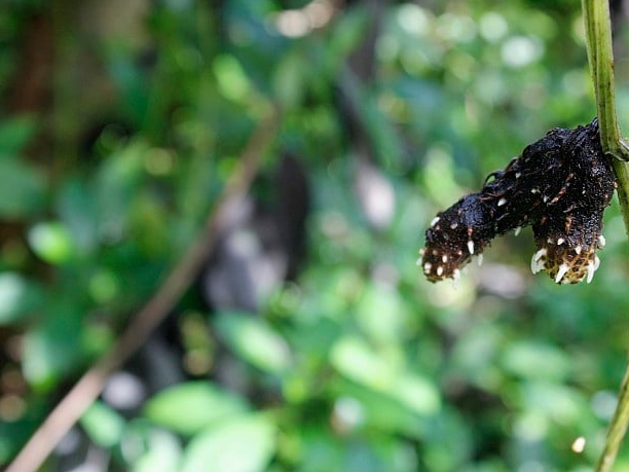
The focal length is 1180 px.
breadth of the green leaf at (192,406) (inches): 1.7
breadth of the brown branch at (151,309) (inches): 0.8
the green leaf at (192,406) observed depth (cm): 97.3
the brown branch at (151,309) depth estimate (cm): 105.9
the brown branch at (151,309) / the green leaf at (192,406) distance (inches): 4.9
